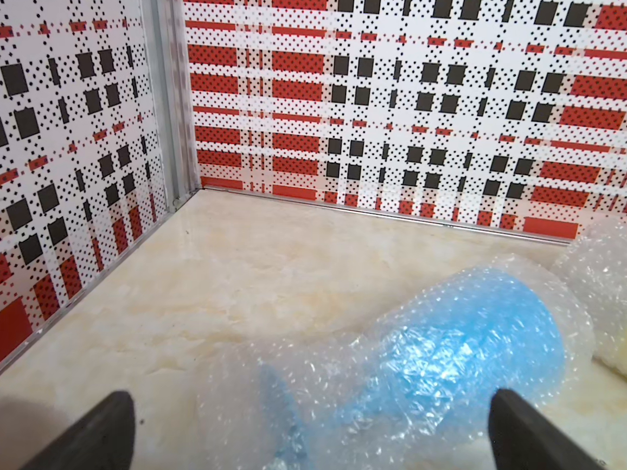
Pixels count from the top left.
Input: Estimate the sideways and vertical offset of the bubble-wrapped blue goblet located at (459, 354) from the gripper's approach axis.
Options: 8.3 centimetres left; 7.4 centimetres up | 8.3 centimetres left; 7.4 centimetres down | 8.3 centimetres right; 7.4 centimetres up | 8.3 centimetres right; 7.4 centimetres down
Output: 8.3 centimetres right; 7.4 centimetres down
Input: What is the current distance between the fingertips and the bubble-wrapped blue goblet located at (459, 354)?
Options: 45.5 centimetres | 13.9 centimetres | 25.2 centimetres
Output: 13.9 centimetres
